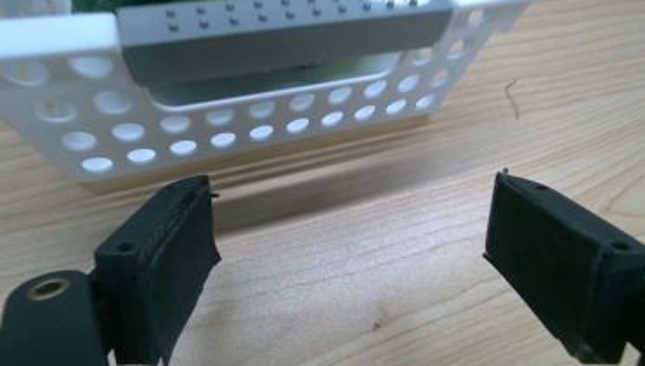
**Question:** Less than 7 centimetres between the lens and pixel [247, 146]?
**Answer:** no

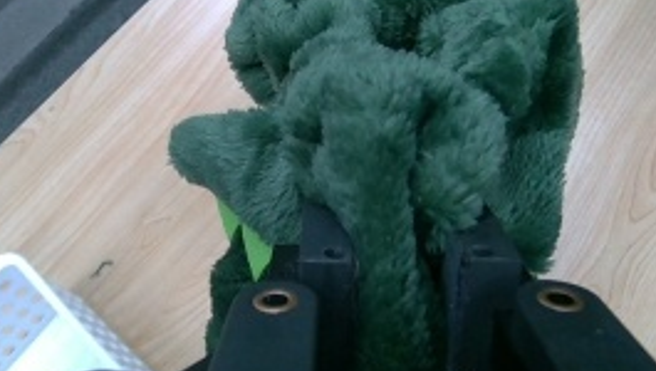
**Question:** Less than 20 centimetres between the lens and pixel [634, 25]?
**Answer:** no

